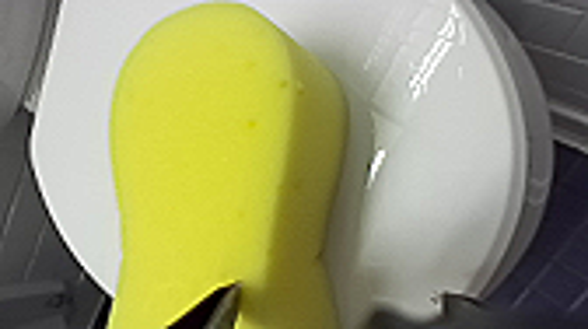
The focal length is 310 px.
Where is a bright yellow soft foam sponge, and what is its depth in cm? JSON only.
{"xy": [229, 127], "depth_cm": 13.2}
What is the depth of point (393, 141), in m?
0.151
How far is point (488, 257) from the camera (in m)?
0.131
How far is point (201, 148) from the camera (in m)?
0.138
